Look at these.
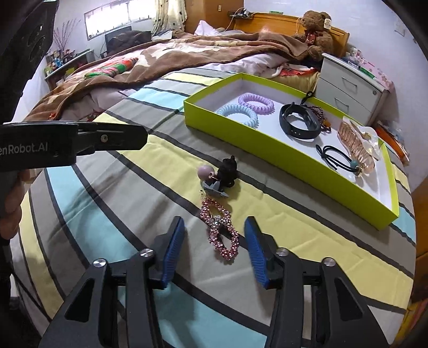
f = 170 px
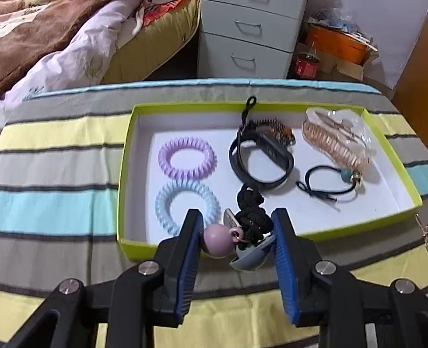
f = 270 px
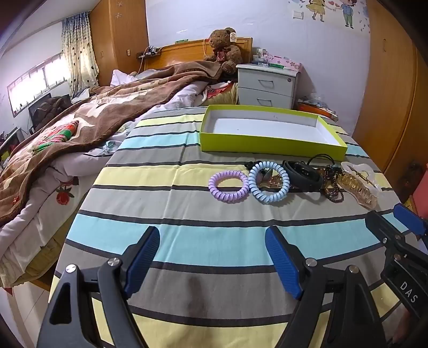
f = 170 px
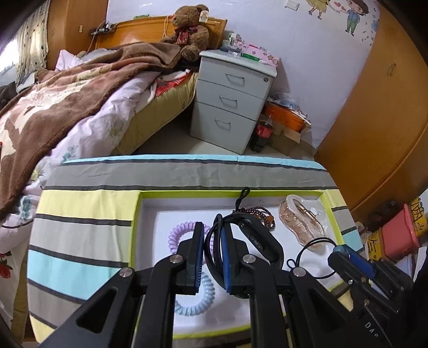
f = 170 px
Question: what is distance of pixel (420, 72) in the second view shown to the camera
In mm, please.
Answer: 910 mm

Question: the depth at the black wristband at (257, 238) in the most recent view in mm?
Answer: 119 mm

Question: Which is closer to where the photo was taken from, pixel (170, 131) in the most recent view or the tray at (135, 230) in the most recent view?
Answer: The tray at (135, 230) in the most recent view

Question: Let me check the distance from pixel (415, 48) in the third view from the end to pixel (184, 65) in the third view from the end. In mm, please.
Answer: 1198 mm

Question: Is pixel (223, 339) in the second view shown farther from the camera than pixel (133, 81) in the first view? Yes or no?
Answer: No

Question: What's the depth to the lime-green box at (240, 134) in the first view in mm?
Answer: 156 mm

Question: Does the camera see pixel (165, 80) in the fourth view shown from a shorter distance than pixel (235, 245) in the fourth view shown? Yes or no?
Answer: No

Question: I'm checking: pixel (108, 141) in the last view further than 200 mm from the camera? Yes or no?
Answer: Yes

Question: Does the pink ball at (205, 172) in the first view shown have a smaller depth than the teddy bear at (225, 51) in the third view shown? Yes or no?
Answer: Yes

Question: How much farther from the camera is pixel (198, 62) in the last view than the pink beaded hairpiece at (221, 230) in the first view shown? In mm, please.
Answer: 632 mm

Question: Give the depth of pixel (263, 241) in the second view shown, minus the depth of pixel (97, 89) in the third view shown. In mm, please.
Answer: -1267 mm

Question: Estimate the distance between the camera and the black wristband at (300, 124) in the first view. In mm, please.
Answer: 201 mm

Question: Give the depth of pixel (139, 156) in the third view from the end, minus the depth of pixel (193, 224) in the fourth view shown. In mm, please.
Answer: 72 mm

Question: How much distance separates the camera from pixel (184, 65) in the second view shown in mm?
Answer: 1174 mm

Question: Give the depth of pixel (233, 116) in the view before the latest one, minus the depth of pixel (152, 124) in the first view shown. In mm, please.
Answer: 162 mm

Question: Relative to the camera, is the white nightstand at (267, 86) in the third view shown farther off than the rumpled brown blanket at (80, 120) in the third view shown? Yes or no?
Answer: Yes

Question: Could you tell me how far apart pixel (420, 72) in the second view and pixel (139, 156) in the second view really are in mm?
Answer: 1289 mm

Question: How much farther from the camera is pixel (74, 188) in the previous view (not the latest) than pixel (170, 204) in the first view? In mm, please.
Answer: 276 mm

